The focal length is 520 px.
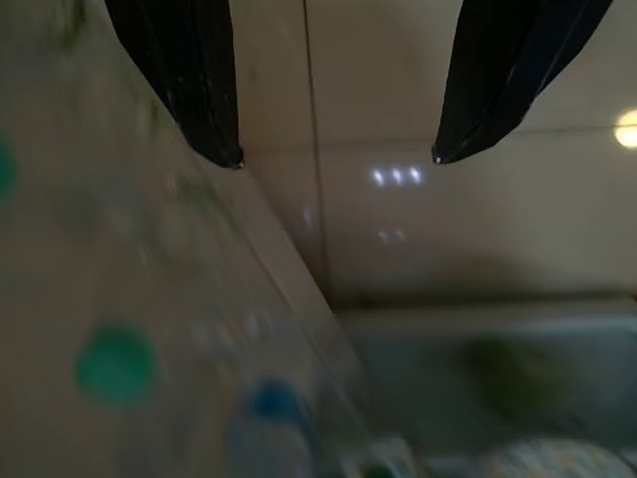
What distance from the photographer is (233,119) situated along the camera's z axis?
0.338 ft

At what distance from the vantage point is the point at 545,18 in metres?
0.07

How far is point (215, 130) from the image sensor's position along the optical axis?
93 millimetres

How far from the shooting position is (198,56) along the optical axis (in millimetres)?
77

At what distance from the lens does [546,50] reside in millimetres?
76

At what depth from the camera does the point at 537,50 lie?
76mm

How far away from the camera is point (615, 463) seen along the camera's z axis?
471mm
